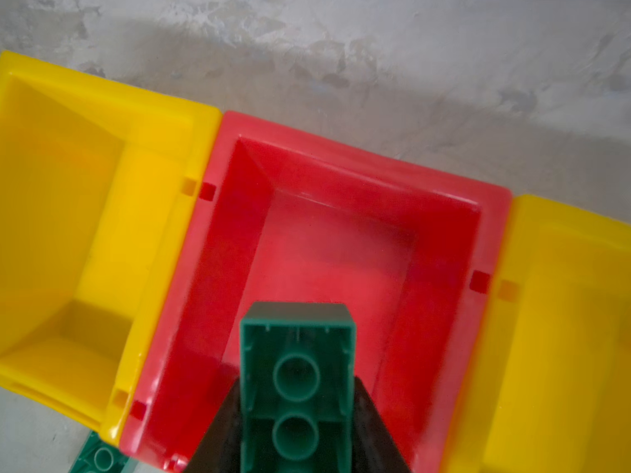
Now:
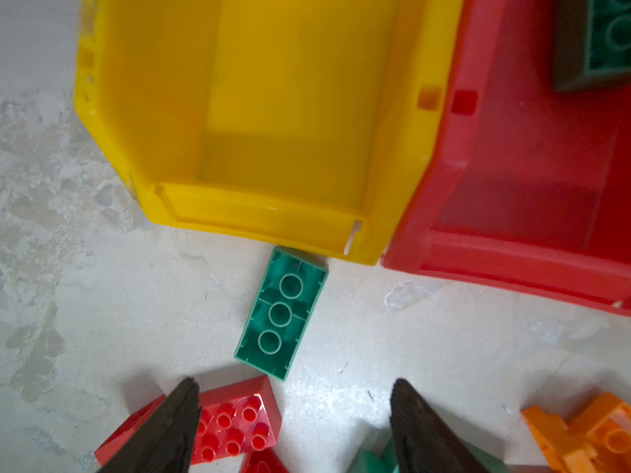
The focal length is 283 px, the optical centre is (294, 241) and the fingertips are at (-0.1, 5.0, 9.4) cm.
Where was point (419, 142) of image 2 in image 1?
[110, 429]
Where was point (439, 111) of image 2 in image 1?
[125, 409]
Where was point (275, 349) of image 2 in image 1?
out of view
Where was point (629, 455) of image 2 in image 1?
out of view
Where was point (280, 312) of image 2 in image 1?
out of view
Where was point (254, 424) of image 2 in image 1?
out of view
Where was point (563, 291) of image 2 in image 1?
out of view
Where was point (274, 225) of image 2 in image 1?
[78, 415]
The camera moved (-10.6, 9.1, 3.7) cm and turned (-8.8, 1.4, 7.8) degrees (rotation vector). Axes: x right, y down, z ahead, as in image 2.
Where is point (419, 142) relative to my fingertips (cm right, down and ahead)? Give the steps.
Match in image 1: (110, 429)
Lens distortion: small
Without the rotation = (110, 429) rotated by (8.8, -1.4, -7.8) degrees = (140, 395)
Parallax in x = 140 - 419 = -279 px
Pixels from centre = 140 - 294 = -154 px
Depth = (focal length * move right - pixels from centre * move ahead) / parallax = (283 * (-10.6) - (-154) * 3.7) / (-279) = (-2999.8 - (-569.8)) / (-279) = -2430 / (-279) = 8.7 cm
Right of the camera ≈ 3.9 cm
Down from the camera ≈ -2.9 cm
Offset = (right, down, depth) - fingertips = (3.9, -2.9, 8.7) - (-0.1, 5.0, 9.4) = (4.0, -7.9, -0.7) cm
Between the fingers? no
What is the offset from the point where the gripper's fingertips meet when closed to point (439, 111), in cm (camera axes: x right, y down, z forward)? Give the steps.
Match in image 1: (125, 409)
Lens distortion: small
Without the rotation = (125, 409) rotated by (8.8, -1.4, -7.8) degrees = (149, 376)
Parallax in x = 149 - 439 = -290 px
Pixels from centre = 149 - 294 = -145 px
Depth = (focal length * move right - pixels from centre * move ahead) / parallax = (283 * (-10.6) - (-145) * 3.7) / (-290) = (-2999.8 - (-536.5)) / (-290) = -2463.3 / (-290) = 8.5 cm
Right of the camera ≈ 4.4 cm
Down from the camera ≈ -3.7 cm
Offset = (right, down, depth) - fingertips = (4.4, -3.7, 8.5) - (-0.1, 5.0, 9.4) = (4.5, -8.7, -0.9) cm
Between the fingers? no
